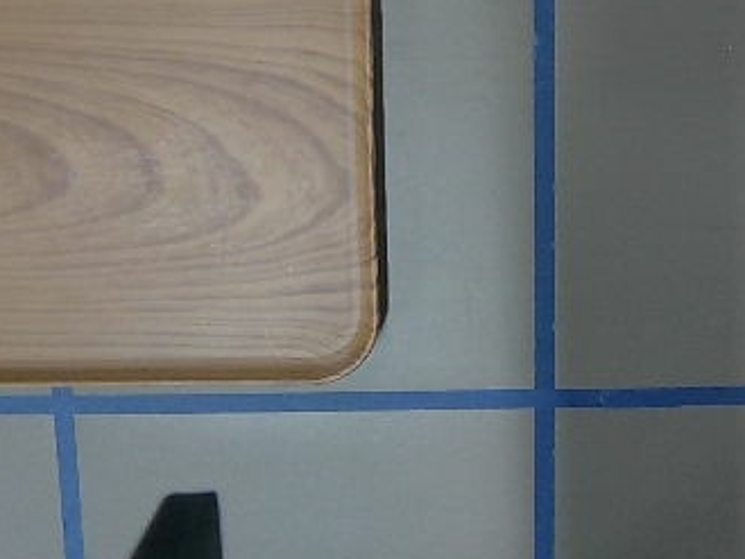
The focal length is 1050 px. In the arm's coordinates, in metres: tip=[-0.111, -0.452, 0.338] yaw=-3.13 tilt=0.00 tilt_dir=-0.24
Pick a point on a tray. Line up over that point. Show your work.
Tray: pixel (41, 152)
Where the gripper would land: (486, 177)
Error right in the image ~ -0.215 m
Error up in the image ~ 0.016 m
Image right, in the arm's axes = (cos(yaw), sin(yaw)) = (cos(-3.13), sin(-3.13)) = (-1.000, -0.012)
Image up, in the arm's axes = (-sin(yaw), cos(yaw)) = (0.012, -1.000)
Move = error right * image right + error up * image up = -0.215 * (-1.000, -0.012) + 0.016 * (0.012, -1.000) = (0.215, -0.013) m
Goal = tip + move = (-0.111, -0.452) + (0.215, -0.013) = (0.104, -0.465) m
Length of the move = sqrt(0.215**2 + (-0.013)**2) = 0.215 m
Lined up to begin with (within 0.02 m)? 0.215 >= 0.02, so no
